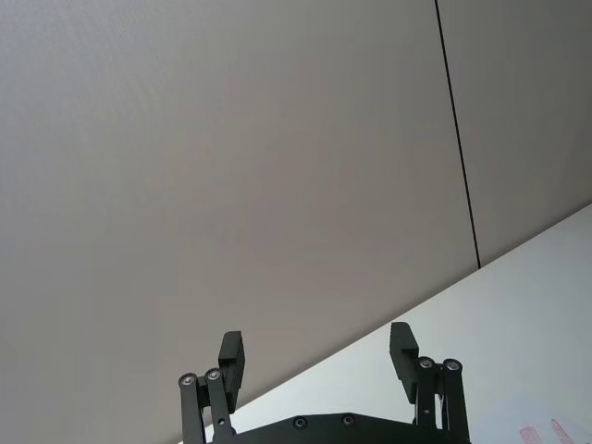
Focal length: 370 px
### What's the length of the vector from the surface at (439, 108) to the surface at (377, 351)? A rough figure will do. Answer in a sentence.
Measured point to point, the surface at (439, 108) and the surface at (377, 351) are 31 centimeters apart.

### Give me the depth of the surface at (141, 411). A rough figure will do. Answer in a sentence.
The surface at (141, 411) lies at roughly 36 centimeters from the camera.

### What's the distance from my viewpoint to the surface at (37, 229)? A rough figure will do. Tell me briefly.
The depth of the surface at (37, 229) is 30 centimeters.

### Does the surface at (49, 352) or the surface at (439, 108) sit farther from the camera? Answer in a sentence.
Measured from the camera, the farther of the surface at (49, 352) and the surface at (439, 108) is the surface at (439, 108).

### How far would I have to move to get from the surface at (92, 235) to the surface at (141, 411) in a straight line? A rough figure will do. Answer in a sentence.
distance from the surface at (92, 235) to the surface at (141, 411) is roughly 18 centimeters

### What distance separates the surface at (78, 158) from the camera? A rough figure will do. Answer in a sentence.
The camera sees the surface at (78, 158) at a depth of 31 centimeters.

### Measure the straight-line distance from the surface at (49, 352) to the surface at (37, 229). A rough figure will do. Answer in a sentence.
The actual distance between the surface at (49, 352) and the surface at (37, 229) is close to 11 centimeters.

